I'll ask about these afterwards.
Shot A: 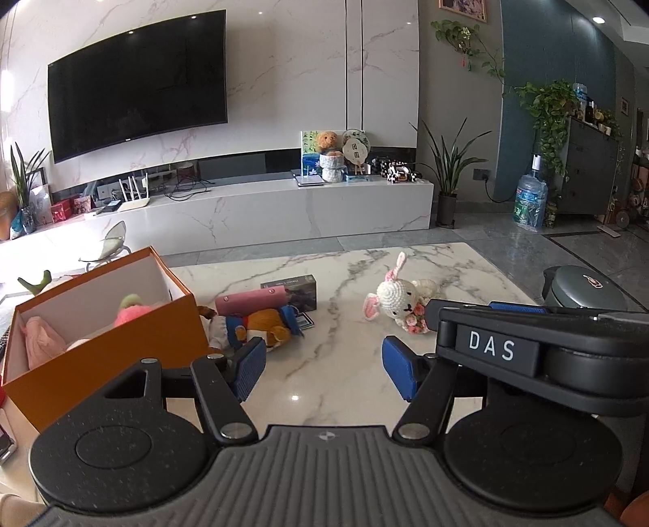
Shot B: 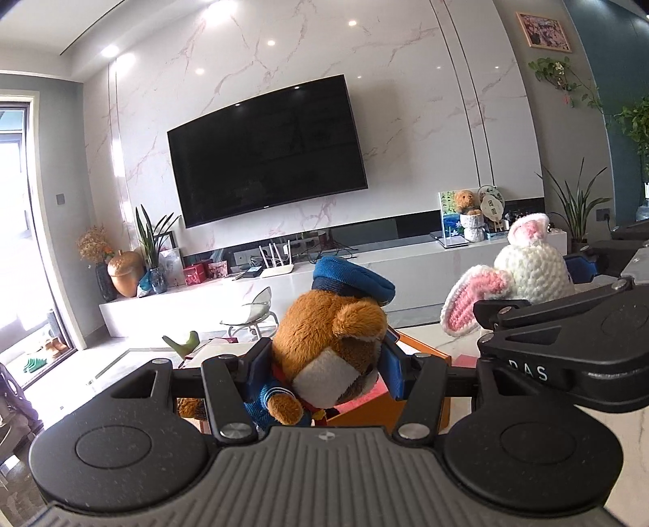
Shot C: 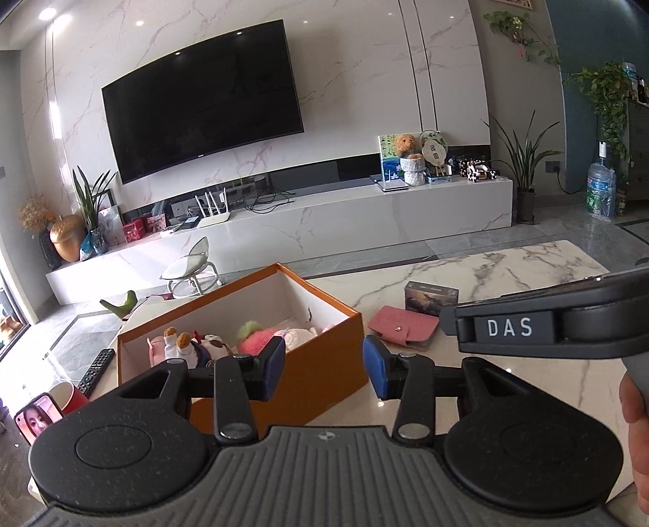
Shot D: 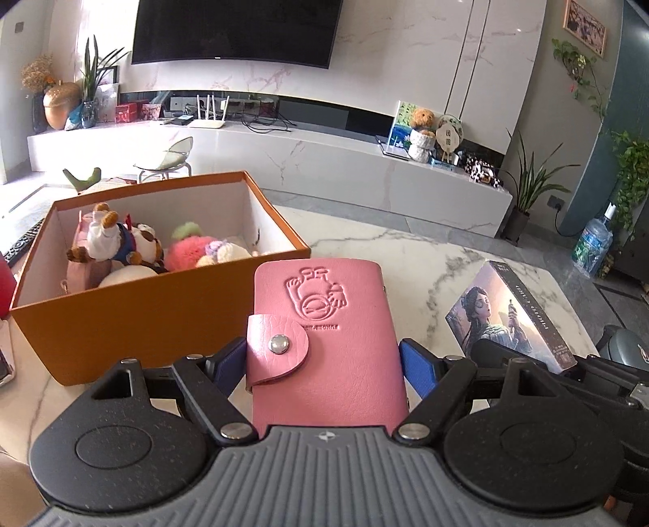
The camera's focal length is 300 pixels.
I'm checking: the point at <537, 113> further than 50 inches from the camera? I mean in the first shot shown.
Yes
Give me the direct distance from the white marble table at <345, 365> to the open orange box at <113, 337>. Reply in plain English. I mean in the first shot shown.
I'd say 11.8 inches.
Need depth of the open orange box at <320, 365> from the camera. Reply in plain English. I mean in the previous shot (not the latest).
It's 12.8 inches away.
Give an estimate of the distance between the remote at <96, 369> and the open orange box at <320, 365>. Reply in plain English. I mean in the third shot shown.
They're about 19.2 inches apart.
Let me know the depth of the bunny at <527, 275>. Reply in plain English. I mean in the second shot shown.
The camera is 5.1 inches from the bunny at <527, 275>.
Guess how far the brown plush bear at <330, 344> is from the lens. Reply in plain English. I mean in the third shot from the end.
4.8 inches or so.
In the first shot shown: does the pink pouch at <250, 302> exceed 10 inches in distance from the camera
Yes
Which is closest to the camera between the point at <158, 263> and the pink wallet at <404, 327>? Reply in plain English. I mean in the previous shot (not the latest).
Should be the pink wallet at <404, 327>.
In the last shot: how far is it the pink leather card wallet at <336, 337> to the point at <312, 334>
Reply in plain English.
The distance is about 0.4 inches.
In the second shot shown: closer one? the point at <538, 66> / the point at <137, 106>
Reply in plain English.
The closer one is the point at <538, 66>.
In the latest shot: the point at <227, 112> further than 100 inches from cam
No
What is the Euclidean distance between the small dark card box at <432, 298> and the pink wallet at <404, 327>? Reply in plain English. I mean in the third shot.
Close to 2.5 inches.
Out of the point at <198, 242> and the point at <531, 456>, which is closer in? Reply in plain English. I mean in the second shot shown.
The point at <531, 456> sits closer.
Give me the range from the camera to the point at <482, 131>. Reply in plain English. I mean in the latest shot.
About 60.3 inches from the camera.
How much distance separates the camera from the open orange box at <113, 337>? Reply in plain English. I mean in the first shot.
The depth is 10.9 inches.
